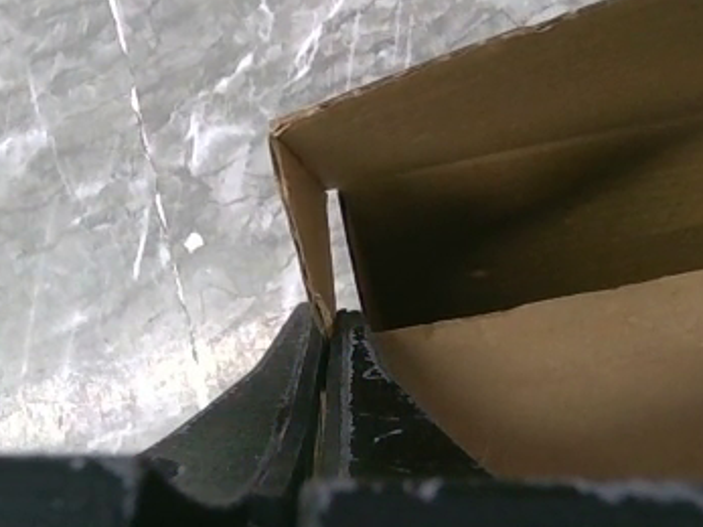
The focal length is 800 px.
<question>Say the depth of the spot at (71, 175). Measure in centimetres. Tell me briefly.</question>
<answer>Close to 27.8 centimeters.</answer>
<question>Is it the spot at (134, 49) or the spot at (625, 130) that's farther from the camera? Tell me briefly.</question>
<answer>The spot at (134, 49), it's more distant.</answer>
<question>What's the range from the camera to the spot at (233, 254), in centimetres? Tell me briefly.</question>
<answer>Roughly 26.7 centimeters from the viewpoint.</answer>
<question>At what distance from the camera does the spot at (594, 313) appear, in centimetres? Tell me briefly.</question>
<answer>That's 15.2 centimeters.</answer>
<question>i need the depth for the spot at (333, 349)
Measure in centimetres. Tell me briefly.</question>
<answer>Depth: 12.2 centimeters.</answer>
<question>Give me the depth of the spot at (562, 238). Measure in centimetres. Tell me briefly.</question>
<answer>It's roughly 18.8 centimeters from the lens.</answer>
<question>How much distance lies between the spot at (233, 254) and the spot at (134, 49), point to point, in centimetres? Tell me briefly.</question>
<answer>Around 8.5 centimeters.</answer>
